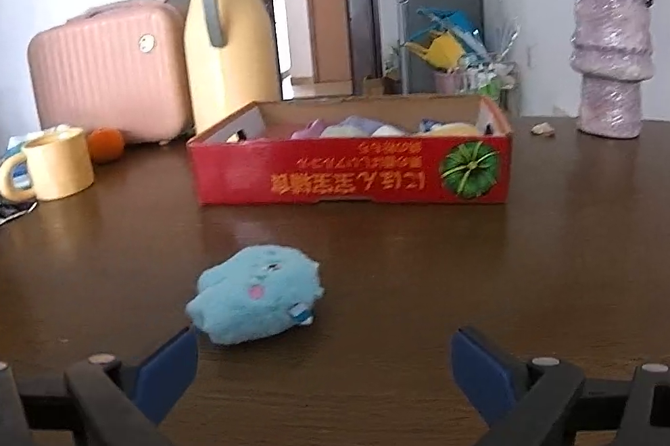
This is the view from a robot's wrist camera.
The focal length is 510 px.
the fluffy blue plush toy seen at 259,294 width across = 85 millimeters.
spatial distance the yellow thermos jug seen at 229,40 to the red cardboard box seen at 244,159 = 269 millimeters.
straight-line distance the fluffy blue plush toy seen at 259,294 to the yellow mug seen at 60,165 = 452 millimeters.
